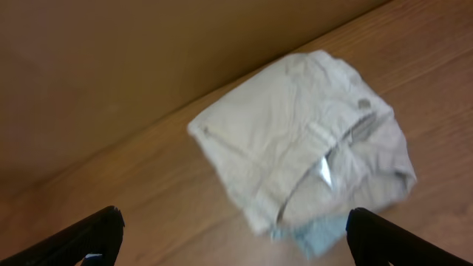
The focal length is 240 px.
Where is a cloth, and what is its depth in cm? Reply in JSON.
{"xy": [303, 123], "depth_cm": 35.7}
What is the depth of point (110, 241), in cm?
8.6
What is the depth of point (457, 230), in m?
0.330
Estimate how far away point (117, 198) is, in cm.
50.5
